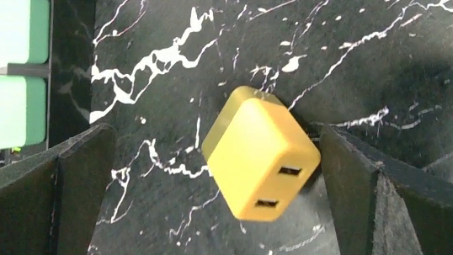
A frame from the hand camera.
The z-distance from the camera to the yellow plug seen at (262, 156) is 15.1 cm.
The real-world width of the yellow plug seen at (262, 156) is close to 4.8 cm.
